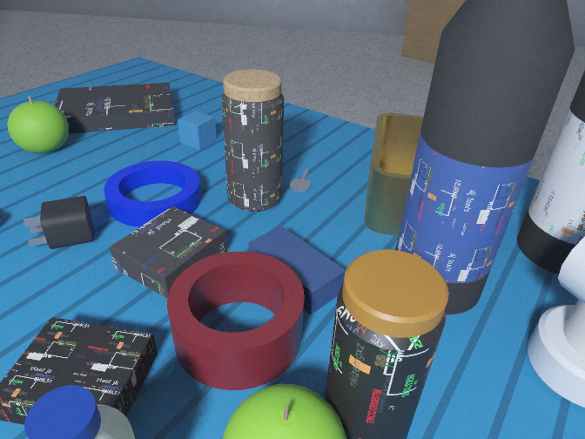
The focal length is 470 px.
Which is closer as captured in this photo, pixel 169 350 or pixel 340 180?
pixel 169 350

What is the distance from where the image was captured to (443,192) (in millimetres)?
359

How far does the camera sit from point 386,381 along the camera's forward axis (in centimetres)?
25.6

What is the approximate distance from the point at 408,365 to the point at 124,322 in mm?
262

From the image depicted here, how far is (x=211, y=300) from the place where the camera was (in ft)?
1.36

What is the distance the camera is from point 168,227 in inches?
18.45

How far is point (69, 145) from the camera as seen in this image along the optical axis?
662mm

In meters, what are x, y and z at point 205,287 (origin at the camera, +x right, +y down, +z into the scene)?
(-0.075, 0.058, 0.399)

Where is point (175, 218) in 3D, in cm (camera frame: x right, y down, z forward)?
(-12.1, -0.2, 48.2)

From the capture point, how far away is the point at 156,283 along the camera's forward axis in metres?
0.43

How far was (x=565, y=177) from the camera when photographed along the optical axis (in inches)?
17.01

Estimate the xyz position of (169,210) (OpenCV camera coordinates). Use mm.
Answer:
(-130, -10, 493)

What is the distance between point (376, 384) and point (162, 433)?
165 mm

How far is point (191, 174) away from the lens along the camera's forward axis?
56.2 centimetres

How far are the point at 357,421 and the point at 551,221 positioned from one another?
0.30 meters

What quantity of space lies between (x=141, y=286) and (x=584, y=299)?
1.215ft

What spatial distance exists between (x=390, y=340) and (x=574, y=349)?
203mm

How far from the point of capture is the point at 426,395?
358mm

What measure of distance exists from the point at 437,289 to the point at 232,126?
0.30 meters
